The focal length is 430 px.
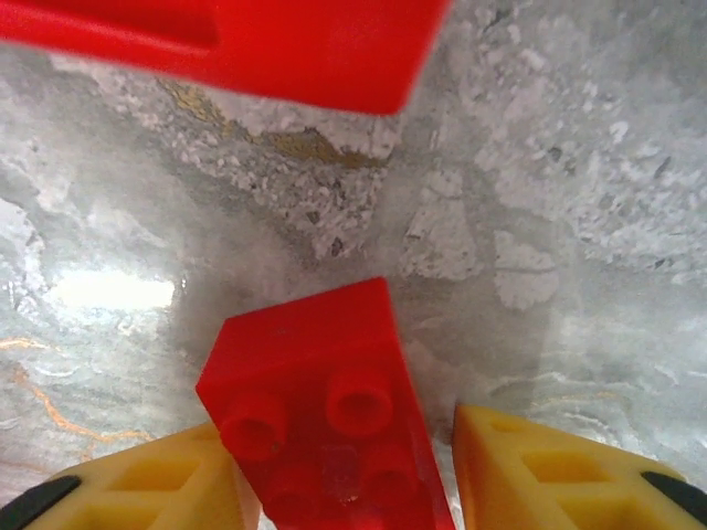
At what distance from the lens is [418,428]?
7.2 cm

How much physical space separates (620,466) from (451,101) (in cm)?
6.1

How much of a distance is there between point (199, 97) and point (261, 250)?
26 millimetres

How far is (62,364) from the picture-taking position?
0.085m

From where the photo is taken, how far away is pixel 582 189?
7.2 cm

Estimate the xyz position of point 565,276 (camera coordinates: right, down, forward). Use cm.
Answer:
(3.8, 0.2, 7.9)

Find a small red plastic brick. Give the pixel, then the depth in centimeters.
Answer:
(320,398), 6.6 centimeters

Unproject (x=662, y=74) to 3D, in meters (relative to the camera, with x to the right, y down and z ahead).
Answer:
(0.046, -0.029, 0.065)

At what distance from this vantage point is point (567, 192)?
72mm

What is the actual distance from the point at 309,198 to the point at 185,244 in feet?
0.077

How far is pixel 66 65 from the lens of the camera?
2.46 inches

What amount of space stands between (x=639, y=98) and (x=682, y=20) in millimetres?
11

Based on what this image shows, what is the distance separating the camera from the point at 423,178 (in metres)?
0.071

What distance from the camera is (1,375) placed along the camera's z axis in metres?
0.086

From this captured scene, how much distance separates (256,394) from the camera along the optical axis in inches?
2.55

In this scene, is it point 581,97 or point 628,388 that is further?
point 628,388
